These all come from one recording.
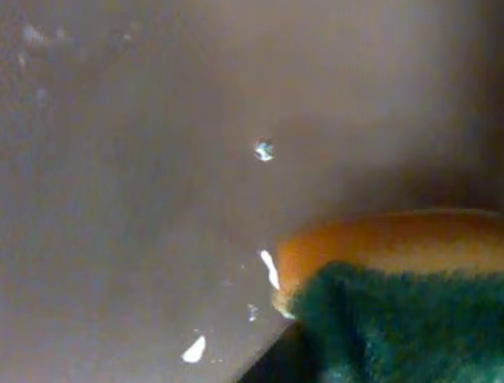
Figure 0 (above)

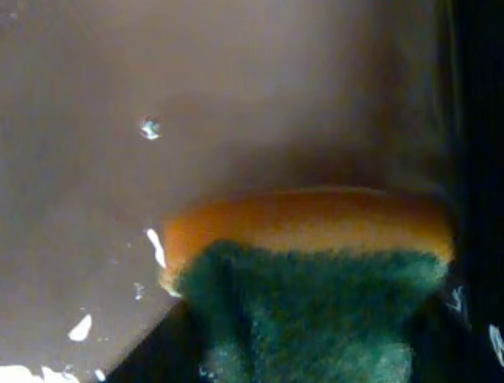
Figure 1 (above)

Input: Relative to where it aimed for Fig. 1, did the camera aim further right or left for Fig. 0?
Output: Left.
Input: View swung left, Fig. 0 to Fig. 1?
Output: No.
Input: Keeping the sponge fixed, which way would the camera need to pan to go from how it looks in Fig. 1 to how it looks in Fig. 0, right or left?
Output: Left.
